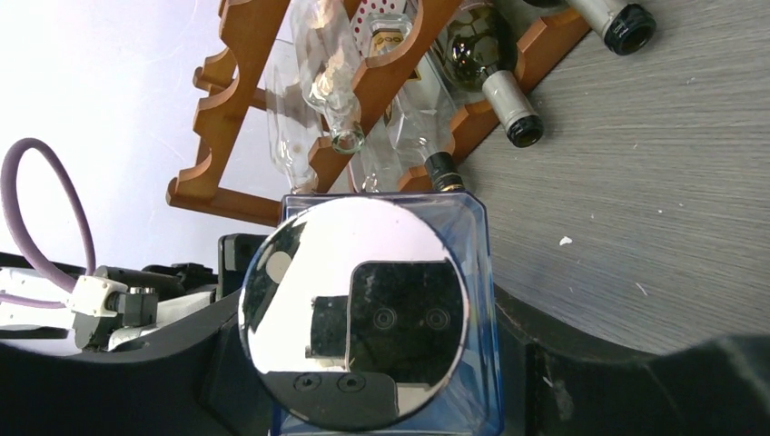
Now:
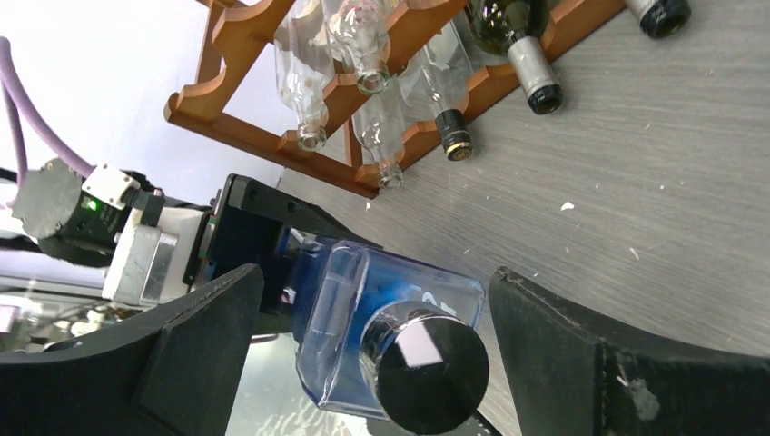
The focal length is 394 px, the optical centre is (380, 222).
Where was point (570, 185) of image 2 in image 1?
[566, 218]
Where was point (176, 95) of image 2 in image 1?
[175, 180]
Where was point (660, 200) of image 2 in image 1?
[660, 226]
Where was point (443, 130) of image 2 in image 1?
[433, 174]
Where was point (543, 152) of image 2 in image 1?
[535, 184]
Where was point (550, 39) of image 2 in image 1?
[523, 69]
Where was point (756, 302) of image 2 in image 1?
out of view
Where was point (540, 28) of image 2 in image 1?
[512, 60]
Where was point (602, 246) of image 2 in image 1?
[606, 283]
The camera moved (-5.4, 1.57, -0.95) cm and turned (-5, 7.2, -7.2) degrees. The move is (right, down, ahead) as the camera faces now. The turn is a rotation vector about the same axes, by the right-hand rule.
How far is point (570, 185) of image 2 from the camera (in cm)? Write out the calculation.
Match in image 1: (566, 218)
Lens distortion: small
Without the rotation = (566, 218) rotated by (5, -7.2, 7.2) degrees = (510, 204)
Parallax in x = 510 − 570 = -60 px
Pixels from centre = 510 − 380 = 130 px
Depth = (focal length × move right − pixels from centre × move ahead) ÷ parallax = (394 × (-5.4) − 130 × (-0.95)) ÷ (-60) = (-2127.6 − (-123.5)) ÷ (-60) = -2004.1 ÷ (-60) = 33.4 cm
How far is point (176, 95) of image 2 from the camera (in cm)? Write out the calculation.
Match in image 1: (175, 180)
Lens distortion: small
Without the rotation = (175, 180) rotated by (5, -7.2, 7.2) degrees = (113, 109)
Parallax in x = 113 − 176 = -63 px
Pixels from centre = 113 − 380 = -267 px
Depth = (focal length × move right − pixels from centre × move ahead) ÷ parallax = (394 × (-5.4) − (-267) × (-0.95)) ÷ (-63) = (-2127.6 − 253.65) ÷ (-63) = -2381.25 ÷ (-63) = 37.8 cm
